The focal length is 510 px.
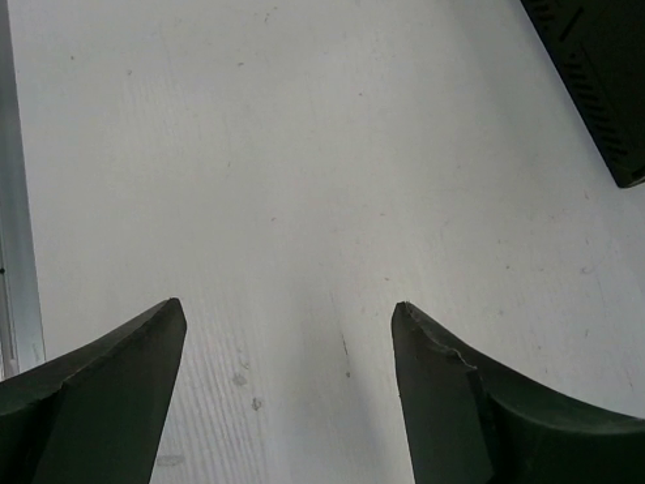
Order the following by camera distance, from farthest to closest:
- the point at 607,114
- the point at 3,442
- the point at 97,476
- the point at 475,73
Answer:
the point at 475,73
the point at 607,114
the point at 97,476
the point at 3,442

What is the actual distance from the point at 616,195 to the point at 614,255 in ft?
0.107

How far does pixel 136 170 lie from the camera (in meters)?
0.285

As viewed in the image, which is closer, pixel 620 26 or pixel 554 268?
pixel 620 26

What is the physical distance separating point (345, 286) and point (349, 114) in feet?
0.317

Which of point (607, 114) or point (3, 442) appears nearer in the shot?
point (3, 442)

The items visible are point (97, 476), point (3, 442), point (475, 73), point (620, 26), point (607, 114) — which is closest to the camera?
point (3, 442)

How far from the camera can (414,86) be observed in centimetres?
29.0

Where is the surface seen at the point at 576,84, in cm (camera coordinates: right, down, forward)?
(13.5, -8.4, 27.6)

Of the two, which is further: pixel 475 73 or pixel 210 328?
pixel 475 73

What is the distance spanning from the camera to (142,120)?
29.2 cm

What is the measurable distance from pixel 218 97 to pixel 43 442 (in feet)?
0.819

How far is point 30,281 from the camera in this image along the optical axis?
10.88 inches

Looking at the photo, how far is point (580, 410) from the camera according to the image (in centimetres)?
7.6

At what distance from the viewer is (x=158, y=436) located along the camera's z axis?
124mm

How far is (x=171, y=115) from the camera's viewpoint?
0.957 feet

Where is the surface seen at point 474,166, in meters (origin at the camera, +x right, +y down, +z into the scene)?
(0.082, -0.041, 0.278)

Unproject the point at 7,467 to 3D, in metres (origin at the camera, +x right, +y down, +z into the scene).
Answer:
(-0.040, 0.029, 0.063)

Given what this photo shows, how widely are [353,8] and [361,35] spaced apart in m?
0.019

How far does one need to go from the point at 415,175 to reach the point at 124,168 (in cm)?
16.2

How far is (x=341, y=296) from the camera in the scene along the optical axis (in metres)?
0.265

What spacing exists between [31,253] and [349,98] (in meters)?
0.197

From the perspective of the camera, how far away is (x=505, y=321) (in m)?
0.259
